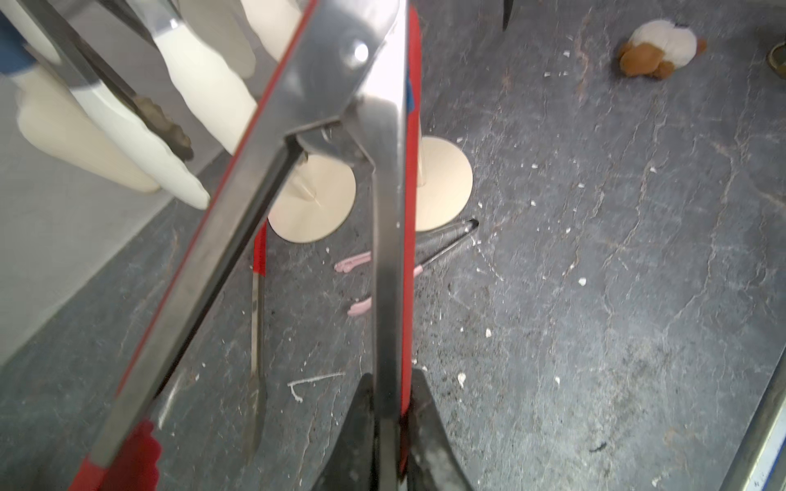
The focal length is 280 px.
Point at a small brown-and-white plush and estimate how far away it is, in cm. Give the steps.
Pixel: (661, 48)
Edges: (640, 26), (674, 70)
Span in pixels = √((674 − 640)² + (70 − 26)²) = 56 px
Real span ≈ 6.9 cm
Distance = focal length × real span / span in pixels = 280 × 6.9 / 56 = 34.5 cm
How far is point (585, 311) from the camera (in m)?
0.283
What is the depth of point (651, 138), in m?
0.334
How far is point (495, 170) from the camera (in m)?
0.362
